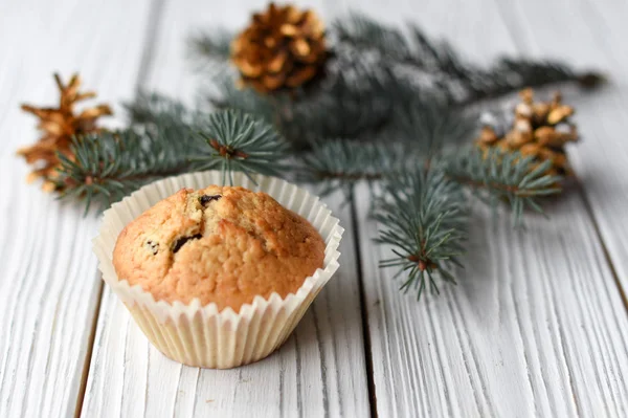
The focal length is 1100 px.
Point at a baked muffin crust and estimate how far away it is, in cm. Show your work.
Pixel: (218, 248)
Edge pixels: (113, 250), (322, 246)
Size in pixels = sqrt((322 - 113)^2 + (250 - 246)^2) = 209 px
Real size ≈ 6.3 cm
Distance from the camera = focal length * real size / size in pixels = 1100 * 6.3 / 209 = 33.2 cm
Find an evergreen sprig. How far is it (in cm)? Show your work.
Pixel: (341, 136)
Edge pixels: (73, 140), (597, 82)
Size in pixels = sqrt((597 - 73)^2 + (140 - 82)^2) = 527 px
Real size ≈ 19.4 cm
Distance from the camera = focal length * real size / size in pixels = 1100 * 19.4 / 527 = 40.5 cm
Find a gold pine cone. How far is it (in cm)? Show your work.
Pixel: (60, 130)
Edge pixels: (30, 181), (80, 78)
Size in pixels = sqrt((80 - 30)^2 + (181 - 78)^2) = 114 px
Real size ≈ 4.1 cm
Distance from the camera = focal length * real size / size in pixels = 1100 * 4.1 / 114 = 39.6 cm
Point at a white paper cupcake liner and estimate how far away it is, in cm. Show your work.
Pixel: (206, 322)
Edge pixels: (110, 286), (336, 269)
Size in pixels = sqrt((336 - 110)^2 + (286 - 269)^2) = 227 px
Real size ≈ 6.8 cm
Distance from the camera = focal length * real size / size in pixels = 1100 * 6.8 / 227 = 33.0 cm
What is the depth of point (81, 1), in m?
0.53
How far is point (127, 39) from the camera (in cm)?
50.5
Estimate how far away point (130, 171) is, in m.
0.37
